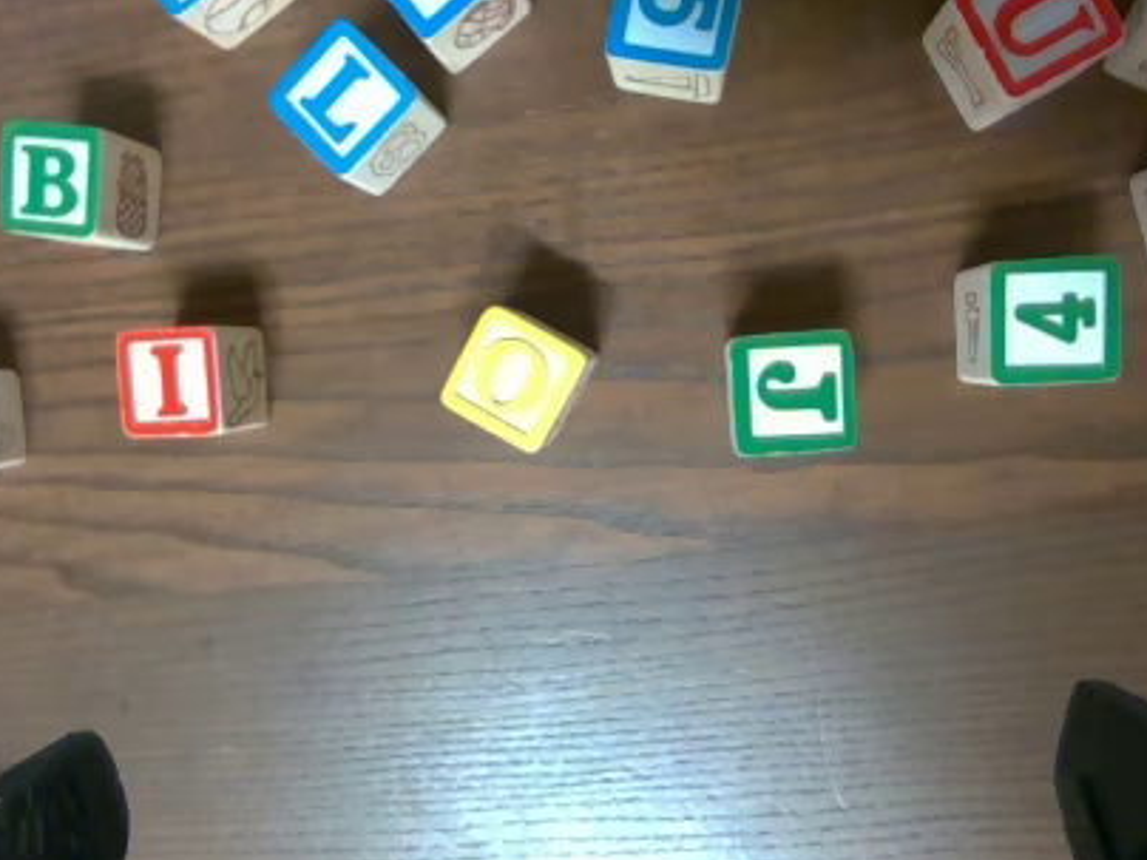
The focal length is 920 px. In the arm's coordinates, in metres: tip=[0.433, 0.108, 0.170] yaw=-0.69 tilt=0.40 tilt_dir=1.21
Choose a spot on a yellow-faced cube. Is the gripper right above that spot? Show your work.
Yellow-faced cube: pixel (523, 367)
Where the gripper would land: (647, 541)
Offset right in the image ≈ -0.030 m
Offset up in the image ≈ 0.049 m
Image right, in the arm's axes = (cos(yaw), sin(yaw)) = (cos(-0.69), sin(-0.69)) = (0.771, -0.637)
Image up, in the arm's axes = (-sin(yaw), cos(yaw)) = (0.637, 0.771)
Move = offset right · image right + offset up · image up = -0.030 · (0.771, -0.637) + 0.049 · (0.637, 0.771) = (0.008, 0.057) m
Goal = tip + move = (0.433, 0.108) + (0.008, 0.057) = (0.441, 0.165) m
Length of the move = √(0.008² + 0.057²) = 0.058 m
Lined up (within 0.02 m)? 0.058 ≥ 0.02, so no
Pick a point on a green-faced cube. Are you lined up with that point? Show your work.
Green-faced cube: pixel (1040, 316)
Where the gripper would land: (647, 541)
Offset right in the image ≈ 0.095 m
Offset up in the image ≈ 0.061 m
Image right, in the arm's axes = (cos(yaw), sin(yaw)) = (cos(-0.69), sin(-0.69)) = (0.771, -0.637)
Image up, in the arm's axes = (-sin(yaw), cos(yaw)) = (0.637, 0.771)
Move = offset right · image right + offset up · image up = 0.095 · (0.771, -0.637) + 0.061 · (0.637, 0.771) = (0.112, -0.013) m
Goal = tip + move = (0.433, 0.108) + (0.112, -0.013) = (0.545, 0.095) m
Length of the move = √(0.112² + (-0.013)²) = 0.113 m
Lined up (within 0.02 m)? 0.113 ≥ 0.02, so no
